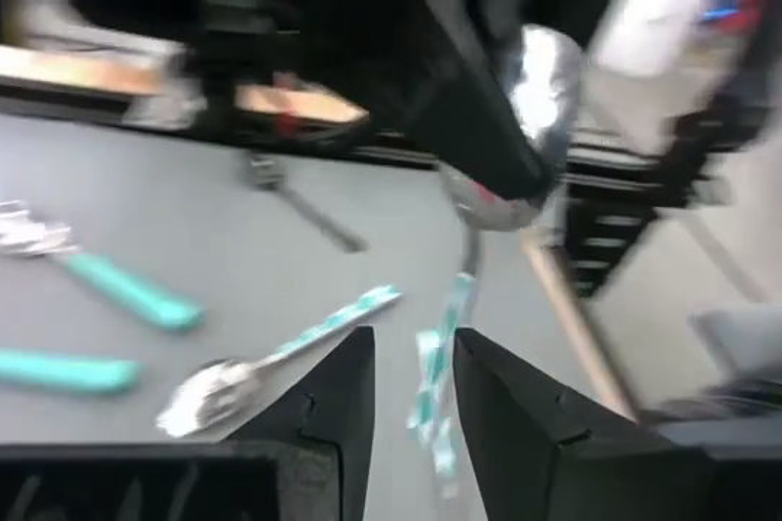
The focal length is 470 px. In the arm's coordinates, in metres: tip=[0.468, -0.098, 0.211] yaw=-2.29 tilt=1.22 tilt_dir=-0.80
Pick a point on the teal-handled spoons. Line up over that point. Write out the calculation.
Teal-handled spoons: pixel (109, 287)
Spot straight below the gripper: below the image
Error right in the image ≈ -0.172 m
Error up in the image ≈ 0.184 m
Image right, in the arm's axes = (cos(yaw), sin(yaw)) = (cos(-2.29), sin(-2.29)) = (-0.659, -0.752)
Image up, in the arm's axes = (-sin(yaw), cos(yaw)) = (0.752, -0.659)
Move = error right × image right + error up × image up = -0.172 × (-0.659, -0.752) + 0.184 × (0.752, -0.659) = (0.252, 0.008) m
Goal = tip + move = (0.468, -0.098) + (0.252, 0.008) = (0.720, -0.090) m
Distance to move = √(0.252² + 0.008²) = 0.252 m
Already lined up (within 0.02 m)? 0.252 ≥ 0.02, so no
